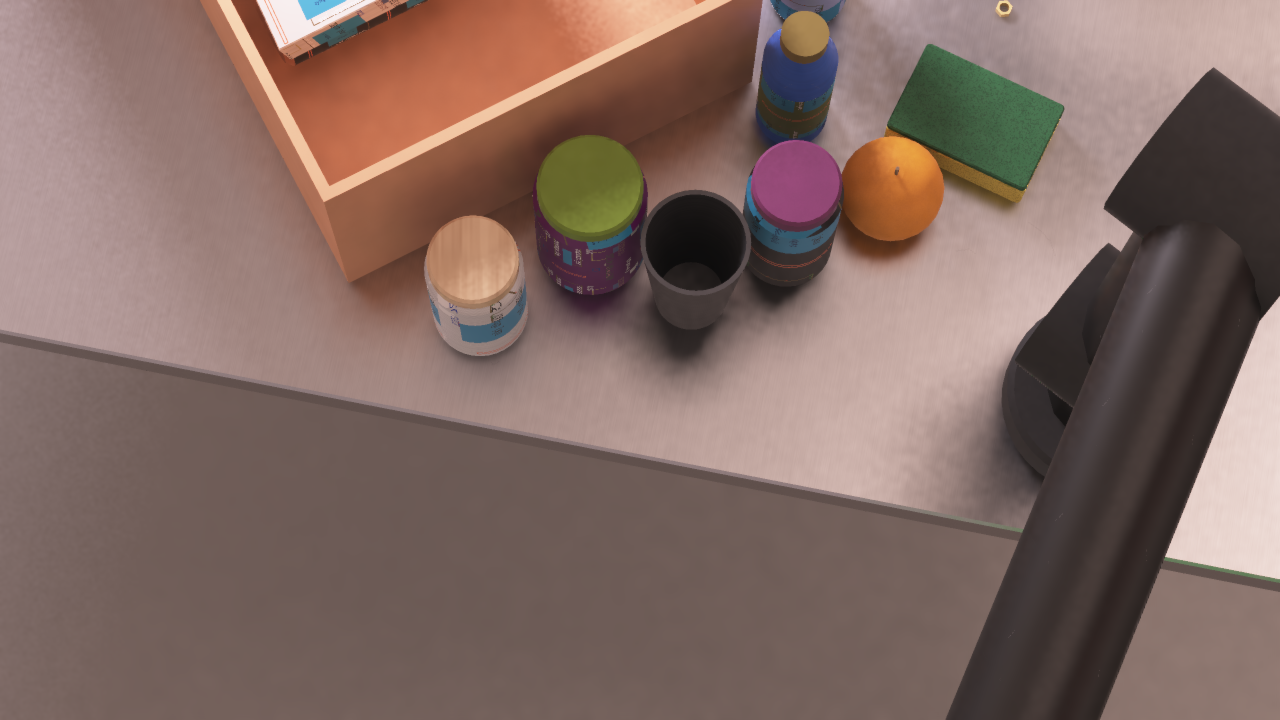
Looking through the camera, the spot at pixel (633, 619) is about 267 centimetres away.
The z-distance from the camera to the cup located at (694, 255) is 189 centimetres.
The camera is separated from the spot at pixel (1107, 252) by 174 centimetres.
